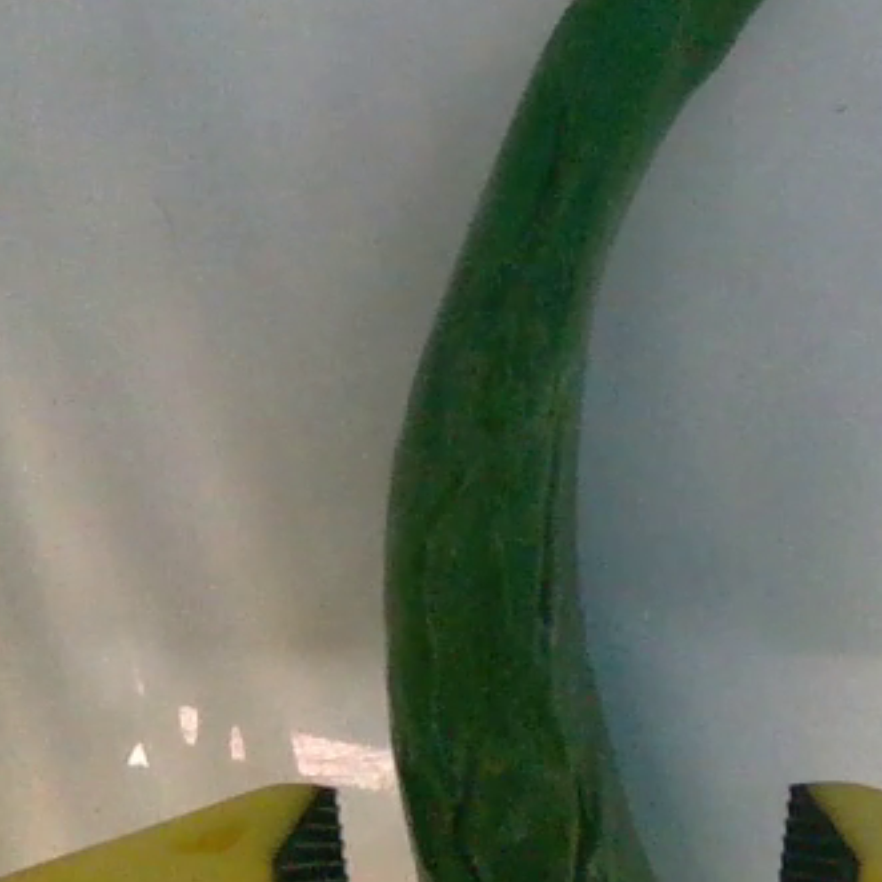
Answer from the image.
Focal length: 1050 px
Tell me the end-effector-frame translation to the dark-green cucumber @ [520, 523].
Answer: Left 0 cm; up 3 cm; forward 1 cm.
